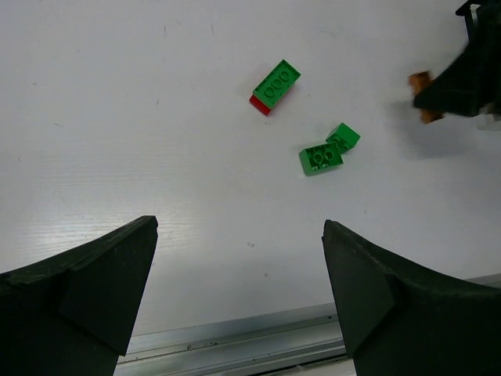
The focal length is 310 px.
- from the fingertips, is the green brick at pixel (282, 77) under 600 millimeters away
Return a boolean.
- True
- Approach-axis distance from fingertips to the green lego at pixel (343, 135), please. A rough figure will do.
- 225 millimeters
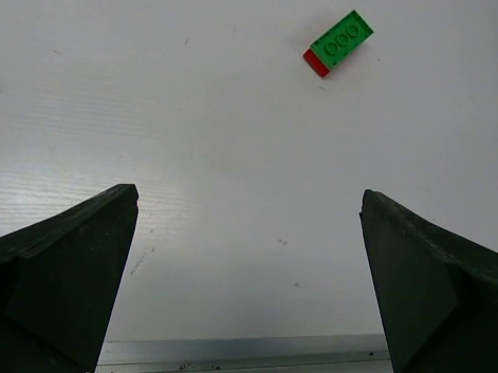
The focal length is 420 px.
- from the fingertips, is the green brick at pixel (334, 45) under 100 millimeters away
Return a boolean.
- False
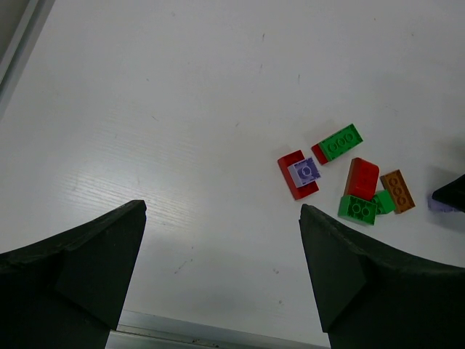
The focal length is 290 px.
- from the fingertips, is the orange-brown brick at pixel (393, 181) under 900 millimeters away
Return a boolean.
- True
